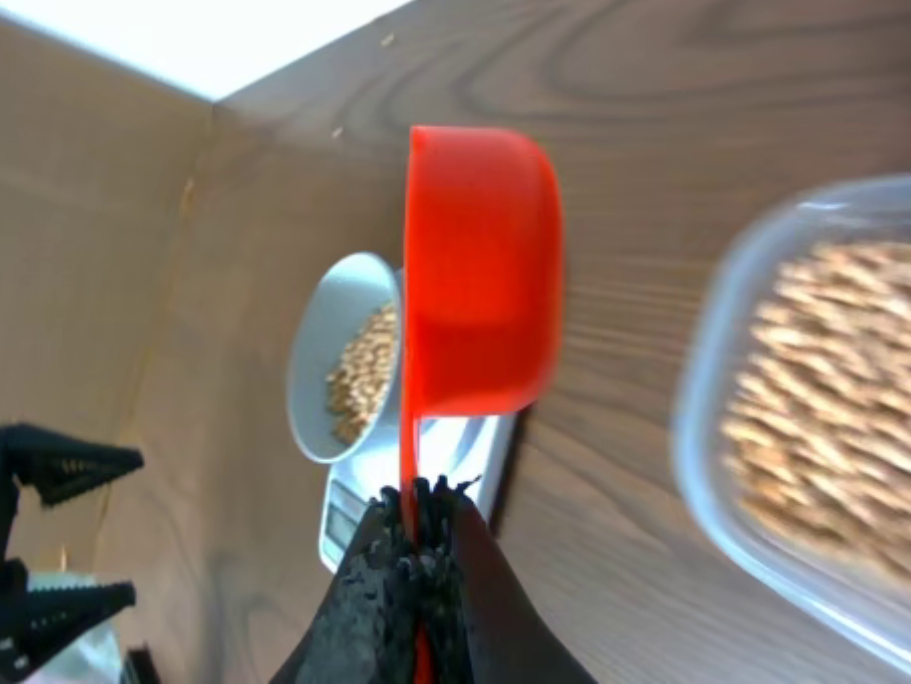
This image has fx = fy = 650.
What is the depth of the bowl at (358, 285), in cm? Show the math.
Actual size ≈ 11.9 cm
Opposite edges: (341, 461), (347, 258)
Apparent size = sqrt((347 - 341)^2 + (461 - 258)^2) = 203 px
Depth = focal length * actual size / apparent size = 650 * 11.9 / 203 = 38.1 cm
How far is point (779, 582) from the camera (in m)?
0.173
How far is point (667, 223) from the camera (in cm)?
31.2
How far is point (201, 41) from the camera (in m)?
0.819
